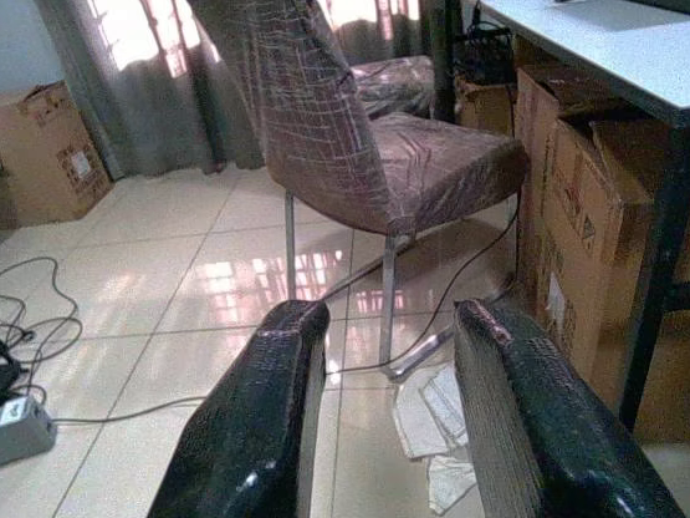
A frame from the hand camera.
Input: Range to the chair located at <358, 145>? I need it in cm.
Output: 78.8cm.
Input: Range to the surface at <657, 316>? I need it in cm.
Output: 54.7cm.
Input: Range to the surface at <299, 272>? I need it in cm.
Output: 145.4cm.
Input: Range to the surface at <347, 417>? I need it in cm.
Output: 102.6cm.
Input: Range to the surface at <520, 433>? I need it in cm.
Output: 6.4cm.
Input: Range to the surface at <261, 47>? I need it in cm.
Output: 72.1cm.
